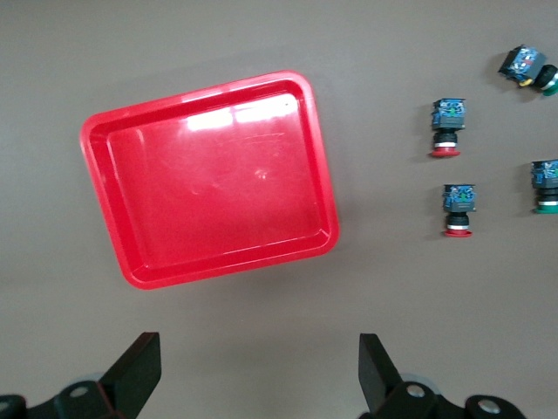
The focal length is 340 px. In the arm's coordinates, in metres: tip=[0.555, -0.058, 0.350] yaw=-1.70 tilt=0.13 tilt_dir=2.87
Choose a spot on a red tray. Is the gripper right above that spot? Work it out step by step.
Red tray: at (212, 183)
Spot straight below the gripper: (278, 205)
Offset right in the picture ≈ -0.098 m
Offset up in the picture ≈ 0.035 m
Picture right, in the arm's axes = (cos(yaw), sin(yaw)) = (cos(-1.70), sin(-1.70)) = (-0.129, -0.992)
Picture up, in the arm's axes = (-sin(yaw), cos(yaw)) = (0.992, -0.129)
Move = offset right · picture right + offset up · picture up = -0.098 · (-0.129, -0.992) + 0.035 · (0.992, -0.129) = (0.047, 0.093) m
New position = tip + move = (0.555, -0.058) + (0.047, 0.093) = (0.602, 0.035) m
Length of the move = √(0.047² + 0.093²) = 0.104 m
Lined up (within 0.02 m)? 0.104 ≥ 0.02, so no
